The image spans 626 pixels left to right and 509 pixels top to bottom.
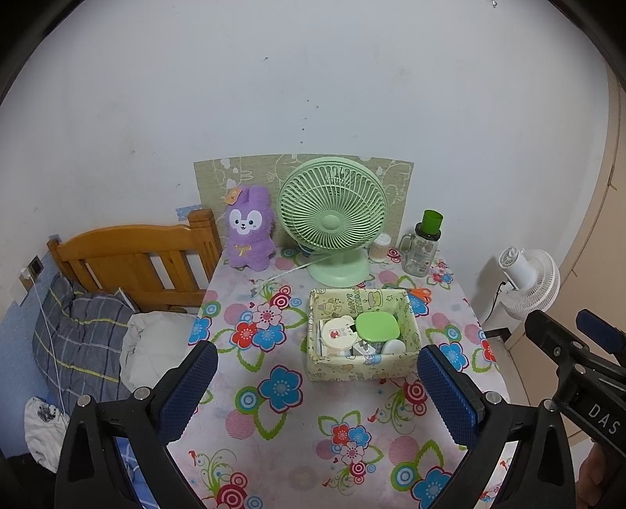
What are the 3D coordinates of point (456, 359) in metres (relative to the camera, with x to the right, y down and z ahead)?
(0.310, 0.189, 0.442)

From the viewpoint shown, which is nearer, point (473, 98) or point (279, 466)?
point (279, 466)

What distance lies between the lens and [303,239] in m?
0.502

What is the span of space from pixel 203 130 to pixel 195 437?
0.678 meters

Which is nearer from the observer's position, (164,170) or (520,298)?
(164,170)

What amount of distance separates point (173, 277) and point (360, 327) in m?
0.685

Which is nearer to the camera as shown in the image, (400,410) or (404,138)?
(400,410)

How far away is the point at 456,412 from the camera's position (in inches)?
2.59

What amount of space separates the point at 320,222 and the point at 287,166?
23.5cm

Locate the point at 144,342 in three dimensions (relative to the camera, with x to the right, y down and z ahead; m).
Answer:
(-0.461, 0.185, 0.510)

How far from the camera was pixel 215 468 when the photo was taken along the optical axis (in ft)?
0.917

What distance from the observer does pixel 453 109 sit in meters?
0.446

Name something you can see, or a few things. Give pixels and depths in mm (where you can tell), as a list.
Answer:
- purple plush (250, 231): 587 mm
- green fan (333, 219): 431 mm
- round white case (338, 333): 458 mm
- patterned box (361, 368): 373 mm
- flowered bench (273, 430): 346 mm
- glass jar (423, 250)

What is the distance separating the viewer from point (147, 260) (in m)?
0.719

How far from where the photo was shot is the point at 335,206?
41.3cm

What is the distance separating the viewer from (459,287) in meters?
0.611

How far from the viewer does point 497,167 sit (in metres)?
0.544

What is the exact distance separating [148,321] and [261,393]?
44.5cm
